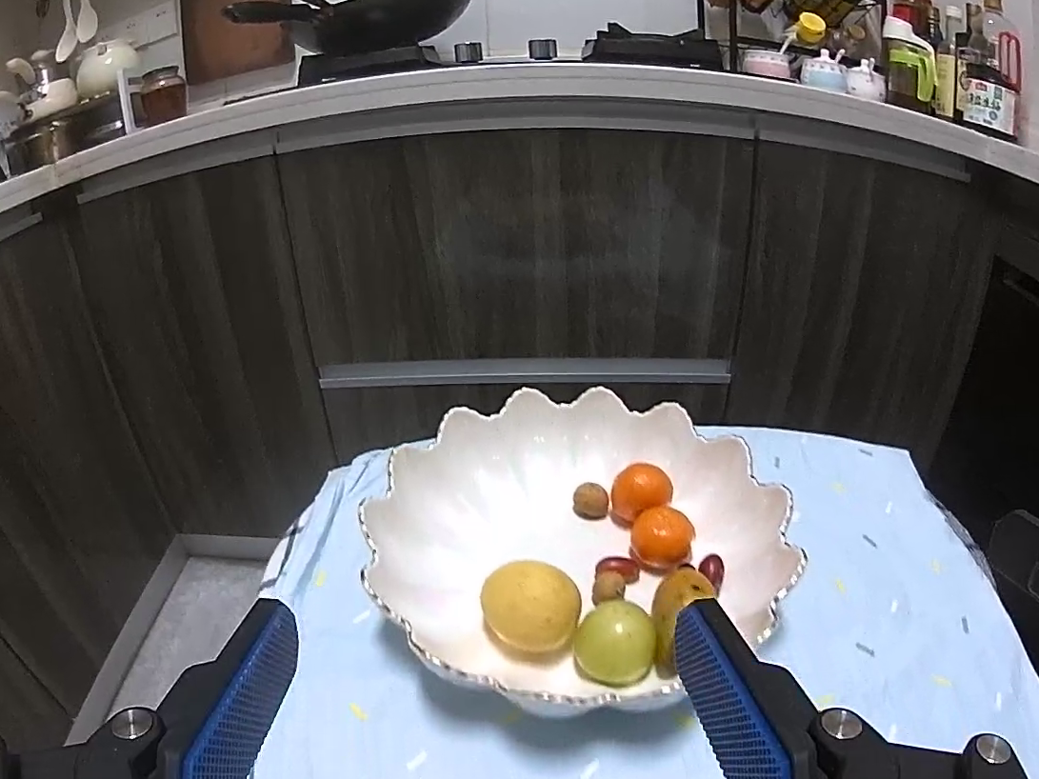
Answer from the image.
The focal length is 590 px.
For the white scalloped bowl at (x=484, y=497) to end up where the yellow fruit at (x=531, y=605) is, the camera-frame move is 2.7 cm right, 5.0 cm down and 13.1 cm back.
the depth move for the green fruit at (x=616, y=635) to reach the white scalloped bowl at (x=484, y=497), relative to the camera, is farther
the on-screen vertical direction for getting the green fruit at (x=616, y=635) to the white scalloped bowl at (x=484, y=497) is up
